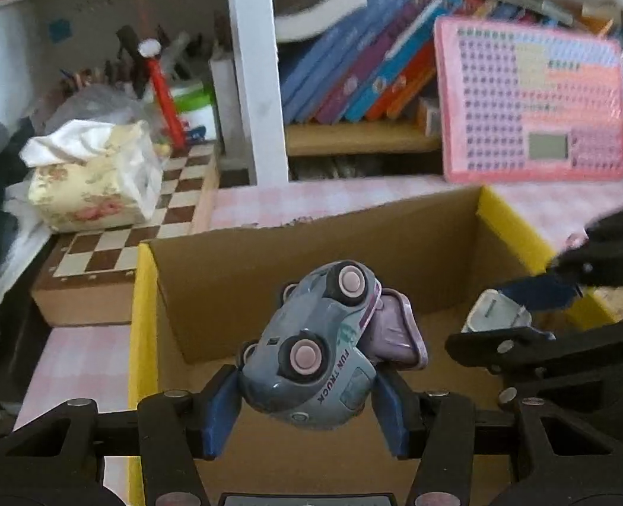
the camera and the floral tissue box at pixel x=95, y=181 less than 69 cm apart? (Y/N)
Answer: Y
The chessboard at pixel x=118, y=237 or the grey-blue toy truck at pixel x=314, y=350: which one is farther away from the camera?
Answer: The chessboard
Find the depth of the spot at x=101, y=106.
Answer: 49.9 cm
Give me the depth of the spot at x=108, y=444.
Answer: 8.5 cm
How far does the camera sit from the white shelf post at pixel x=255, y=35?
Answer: 44.3 cm
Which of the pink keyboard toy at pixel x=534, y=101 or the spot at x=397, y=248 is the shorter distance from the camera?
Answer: The spot at x=397, y=248
